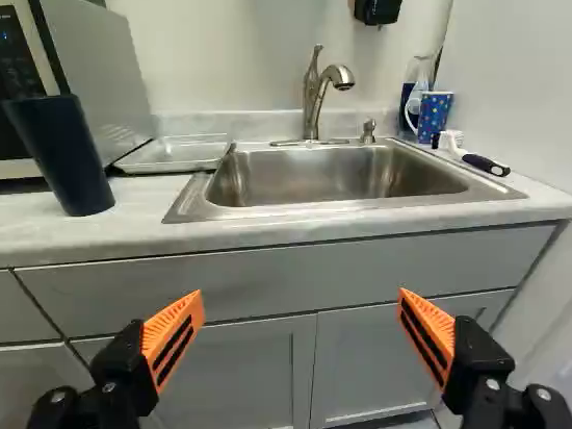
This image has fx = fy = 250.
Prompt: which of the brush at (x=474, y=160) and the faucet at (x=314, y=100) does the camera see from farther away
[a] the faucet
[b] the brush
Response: [a] the faucet

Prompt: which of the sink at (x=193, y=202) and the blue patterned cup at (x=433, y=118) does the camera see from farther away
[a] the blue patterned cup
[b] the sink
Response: [a] the blue patterned cup

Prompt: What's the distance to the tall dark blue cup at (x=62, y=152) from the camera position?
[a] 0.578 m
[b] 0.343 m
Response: [b] 0.343 m

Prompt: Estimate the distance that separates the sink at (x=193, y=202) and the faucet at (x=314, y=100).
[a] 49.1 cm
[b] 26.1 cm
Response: [a] 49.1 cm

